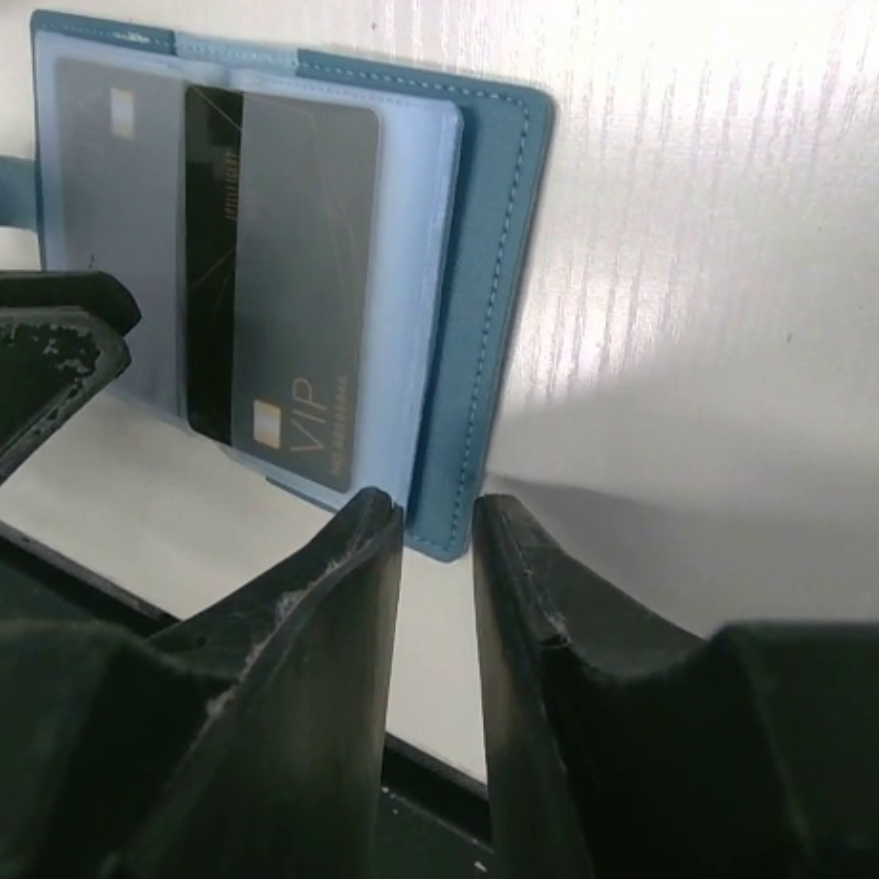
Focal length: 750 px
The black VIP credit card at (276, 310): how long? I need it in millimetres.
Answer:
84 mm
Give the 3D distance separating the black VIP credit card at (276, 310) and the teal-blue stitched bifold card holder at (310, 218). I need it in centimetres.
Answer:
2.4 cm
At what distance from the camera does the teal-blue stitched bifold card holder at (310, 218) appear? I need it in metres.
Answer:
0.159 m
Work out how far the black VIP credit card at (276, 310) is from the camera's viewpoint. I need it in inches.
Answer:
6.7 in
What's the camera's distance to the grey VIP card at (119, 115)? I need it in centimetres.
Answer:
18.1 cm
